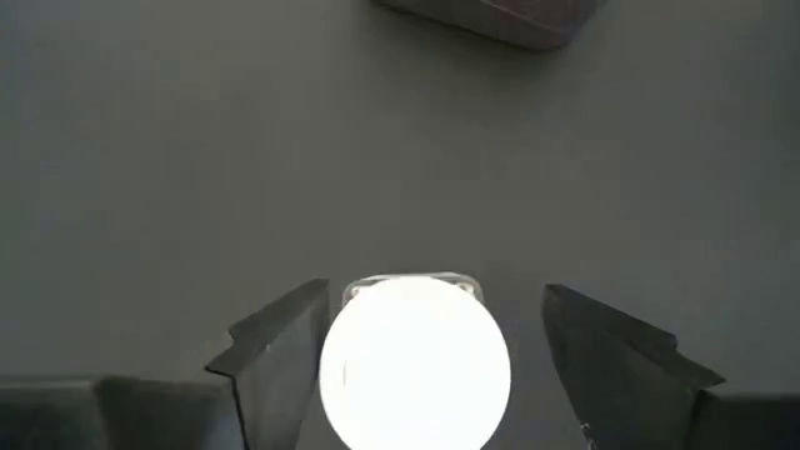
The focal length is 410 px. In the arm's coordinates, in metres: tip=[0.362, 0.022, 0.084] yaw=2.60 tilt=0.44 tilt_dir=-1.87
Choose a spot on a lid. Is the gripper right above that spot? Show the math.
Lid: at (415, 363)
Going straight down, the gripper lands at: (440, 296)
Error right in the picture ≈ -0.005 m
Error up in the picture ≈ -0.015 m
Picture right, in the arm's axes = (cos(yaw), sin(yaw)) = (cos(2.60), sin(2.60)) = (-0.857, 0.516)
Picture up, in the arm's axes = (-sin(yaw), cos(yaw)) = (-0.516, -0.857)
Move = error right × picture right + error up × picture up = -0.005 × (-0.857, 0.516) + (-0.015) × (-0.516, -0.857) = (0.012, 0.010) m
Target = tip + move = (0.362, 0.022) + (0.012, 0.010) = (0.374, 0.032) m
Distance to move = √(0.012² + 0.010²) = 0.016 m
Lined up (within 0.02 m)? 0.016 < 0.02, so yes
